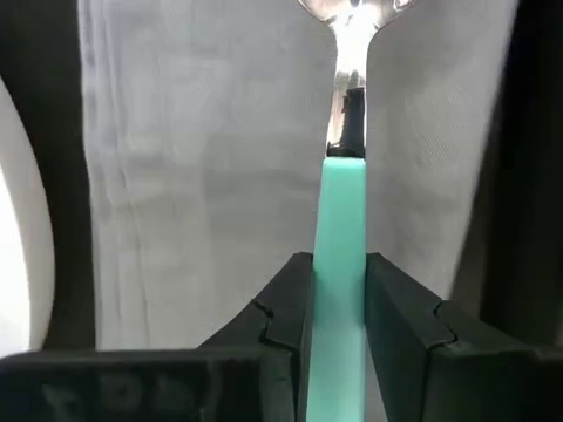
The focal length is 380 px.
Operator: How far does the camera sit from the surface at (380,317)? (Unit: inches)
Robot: 3.2 inches
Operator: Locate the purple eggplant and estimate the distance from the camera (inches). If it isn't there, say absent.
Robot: absent
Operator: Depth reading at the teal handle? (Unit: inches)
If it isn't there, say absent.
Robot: 3.8 inches
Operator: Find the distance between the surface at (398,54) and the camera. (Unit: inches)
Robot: 3.8 inches
